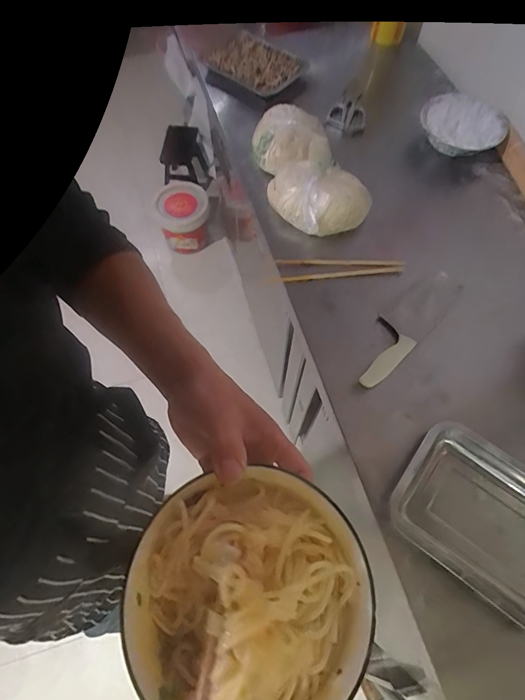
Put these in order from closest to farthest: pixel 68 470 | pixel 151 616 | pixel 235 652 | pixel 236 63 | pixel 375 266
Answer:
pixel 235 652 → pixel 151 616 → pixel 68 470 → pixel 375 266 → pixel 236 63

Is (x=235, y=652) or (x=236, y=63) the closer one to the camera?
(x=235, y=652)

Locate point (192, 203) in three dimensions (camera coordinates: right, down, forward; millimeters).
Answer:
(-274, -577, 1541)

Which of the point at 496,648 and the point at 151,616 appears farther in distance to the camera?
the point at 496,648

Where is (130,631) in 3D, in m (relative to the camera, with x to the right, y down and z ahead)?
(-0.077, 0.164, 0.229)

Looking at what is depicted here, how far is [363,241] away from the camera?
2.519ft

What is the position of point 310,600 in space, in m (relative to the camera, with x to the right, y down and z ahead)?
(0.029, 0.151, 0.237)

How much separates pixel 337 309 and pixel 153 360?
407mm

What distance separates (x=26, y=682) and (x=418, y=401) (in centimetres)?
140.2

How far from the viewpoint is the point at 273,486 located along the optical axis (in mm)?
275

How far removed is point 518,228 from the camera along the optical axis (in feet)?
2.708

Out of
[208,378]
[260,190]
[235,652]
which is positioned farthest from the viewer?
[260,190]

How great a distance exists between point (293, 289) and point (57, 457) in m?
0.462

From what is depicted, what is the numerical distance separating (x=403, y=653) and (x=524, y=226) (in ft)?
2.863

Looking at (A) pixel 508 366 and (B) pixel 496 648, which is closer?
(B) pixel 496 648

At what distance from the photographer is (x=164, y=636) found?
0.241 metres

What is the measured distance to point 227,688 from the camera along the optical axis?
0.172 m

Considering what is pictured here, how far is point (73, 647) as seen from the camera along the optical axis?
48.21 inches

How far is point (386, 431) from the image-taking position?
2.222 feet

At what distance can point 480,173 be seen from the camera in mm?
800

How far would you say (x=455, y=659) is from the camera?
0.528 meters

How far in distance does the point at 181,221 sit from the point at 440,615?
1413 mm
